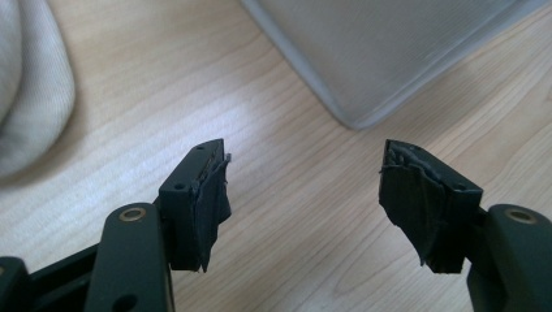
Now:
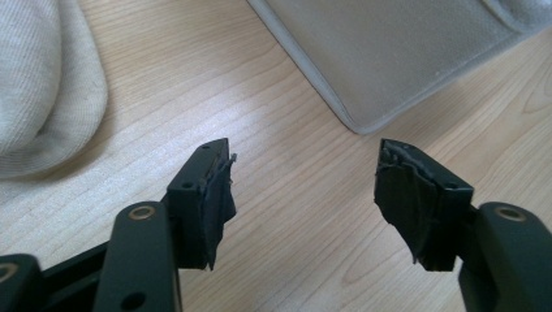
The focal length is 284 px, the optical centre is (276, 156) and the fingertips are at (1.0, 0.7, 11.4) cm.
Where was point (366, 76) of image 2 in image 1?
[352, 63]
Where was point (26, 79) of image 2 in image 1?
out of view
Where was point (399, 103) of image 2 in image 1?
[391, 92]
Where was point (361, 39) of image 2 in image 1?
[342, 22]
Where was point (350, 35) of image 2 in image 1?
[331, 18]
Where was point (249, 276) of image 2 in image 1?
[240, 278]
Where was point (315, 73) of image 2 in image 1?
[303, 63]
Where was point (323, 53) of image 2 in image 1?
[307, 41]
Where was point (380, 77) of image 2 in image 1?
[367, 64]
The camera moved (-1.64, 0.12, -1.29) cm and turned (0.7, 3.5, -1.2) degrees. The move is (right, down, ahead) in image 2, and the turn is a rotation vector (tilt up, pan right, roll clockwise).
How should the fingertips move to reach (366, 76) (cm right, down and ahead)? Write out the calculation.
Match in image 1: (352, 63)
Lens distortion: small
Corrected for the turn = (352, 63) rotated by (-0.7, -3.5, 1.2) degrees = (335, 70)
Disparity in x = 335 - 366 = -31 px
Pixels from centre = 335 - 276 = 59 px
Depth = (focal length × move right - pixels from centre × move ahead) / disparity = (284 × (-1.64) - 59 × (-1.29)) / (-31) = (-465.76 - (-76.11)) / (-31) = -389.65 / (-31) = 12.6 cm
Right of the camera = (x - centre x) × depth / focal length = (366 - 276) × 12.6 / 284 = 4.0 cm
Down from the camera = (y - centre y) × depth / focal length = (76 - 156) × 12.6 / 284 = -3.5 cm
Offset = (right, down, depth) - fingertips = (4.0, -3.5, 12.6) - (1.0, 0.7, 11.4) = (3.0, -4.2, 1.2) cm
Between the fingers? no
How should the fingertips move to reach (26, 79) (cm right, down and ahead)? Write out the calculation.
Match in image 1: out of view, so can't triangulate
Depth by eye ≈ 10.0 cm
Right of the camera = (x - centre x) × depth / focal length = (26 - 276) × 10.0 / 284 = -8.8 cm
Down from the camera = (y - centre y) × depth / focal length = (79 - 156) × 10.0 / 284 = -2.7 cm
Offset = (right, down, depth) - fingertips = (-8.8, -2.7, 10.0) - (1.0, 0.7, 11.4) = (-9.8, -3.4, -1.4) cm
Between the fingers? no
